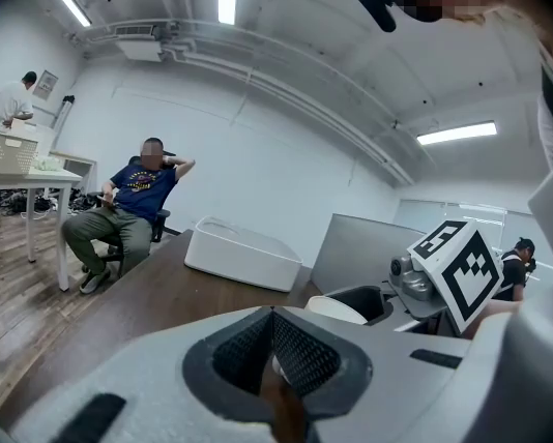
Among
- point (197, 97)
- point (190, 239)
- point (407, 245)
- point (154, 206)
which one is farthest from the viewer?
point (197, 97)

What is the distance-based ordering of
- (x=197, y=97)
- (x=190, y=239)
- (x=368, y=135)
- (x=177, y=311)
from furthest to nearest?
(x=368, y=135), (x=197, y=97), (x=190, y=239), (x=177, y=311)

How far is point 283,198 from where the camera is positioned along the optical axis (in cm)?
266.1

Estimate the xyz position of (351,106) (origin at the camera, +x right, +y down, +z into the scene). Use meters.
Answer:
(1.474, -2.269, 2.532)

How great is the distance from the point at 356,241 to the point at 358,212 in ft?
10.314

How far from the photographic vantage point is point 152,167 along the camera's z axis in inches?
40.36

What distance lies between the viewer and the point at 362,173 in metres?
3.019

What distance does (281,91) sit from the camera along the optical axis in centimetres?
197.5

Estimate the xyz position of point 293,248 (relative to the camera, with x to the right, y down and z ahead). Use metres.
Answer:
(0.319, 0.508, 2.844)

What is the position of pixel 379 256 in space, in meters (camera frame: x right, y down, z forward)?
(0.205, 0.066, 0.275)

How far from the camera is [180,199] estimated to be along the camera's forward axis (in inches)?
88.62

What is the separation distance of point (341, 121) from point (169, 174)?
2475mm

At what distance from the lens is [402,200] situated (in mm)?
2965

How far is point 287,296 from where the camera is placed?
1.086 feet

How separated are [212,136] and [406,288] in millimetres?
2807

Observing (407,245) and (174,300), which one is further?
(407,245)

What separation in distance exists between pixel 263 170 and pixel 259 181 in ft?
0.669

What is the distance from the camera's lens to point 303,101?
2.065 meters

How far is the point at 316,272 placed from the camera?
0.479 m

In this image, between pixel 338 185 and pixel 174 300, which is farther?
pixel 338 185

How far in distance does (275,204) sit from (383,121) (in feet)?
8.485

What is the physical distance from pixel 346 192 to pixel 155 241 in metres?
3.125

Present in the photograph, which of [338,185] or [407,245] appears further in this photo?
[338,185]
